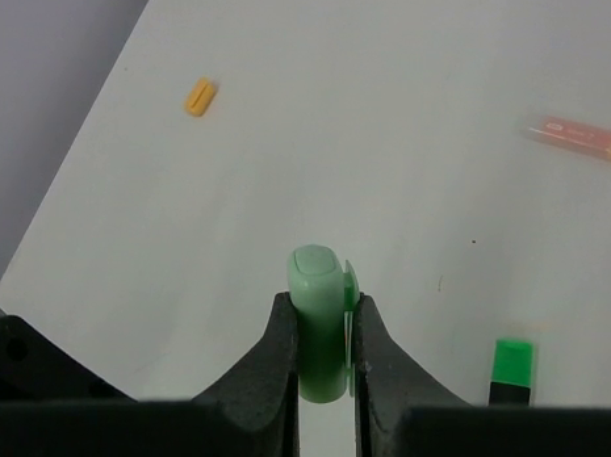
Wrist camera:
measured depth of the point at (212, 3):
0.700 m.
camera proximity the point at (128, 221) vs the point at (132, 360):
The point at (132, 360).
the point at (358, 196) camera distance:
0.486 m.
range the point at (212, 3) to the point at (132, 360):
0.473 m.
